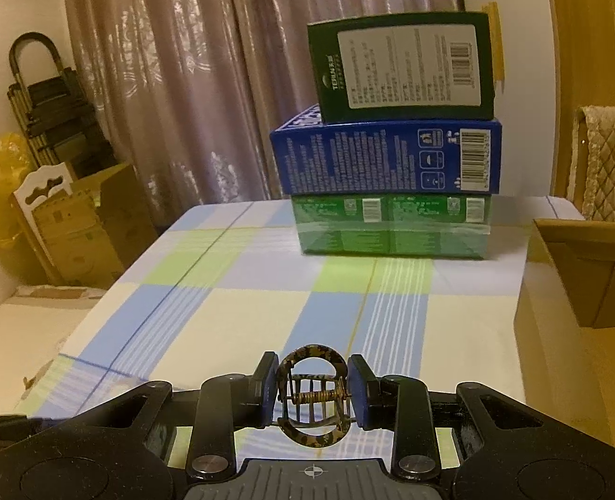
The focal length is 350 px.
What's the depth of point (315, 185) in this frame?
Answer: approximately 17.8 inches
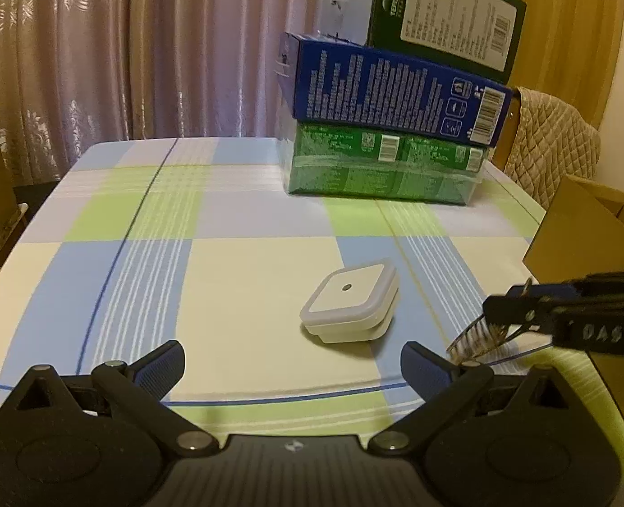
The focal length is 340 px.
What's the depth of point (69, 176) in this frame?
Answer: approximately 15.1 inches
